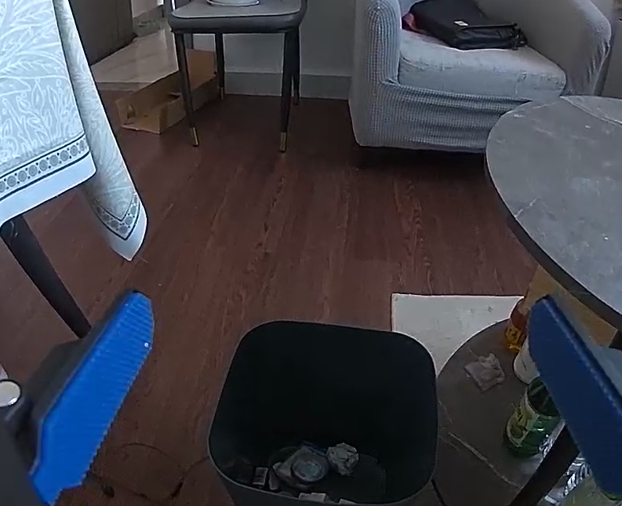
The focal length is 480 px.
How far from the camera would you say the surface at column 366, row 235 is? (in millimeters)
roughly 1161 millimeters
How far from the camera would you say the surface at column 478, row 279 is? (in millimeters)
roughly 1030 millimeters
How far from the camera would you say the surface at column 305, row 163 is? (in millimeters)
roughly 1431 millimeters
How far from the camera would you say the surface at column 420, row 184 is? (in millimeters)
roughly 1343 millimeters
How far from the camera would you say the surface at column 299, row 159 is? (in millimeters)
roughly 1451 millimeters
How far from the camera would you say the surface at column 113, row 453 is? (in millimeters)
roughly 701 millimeters
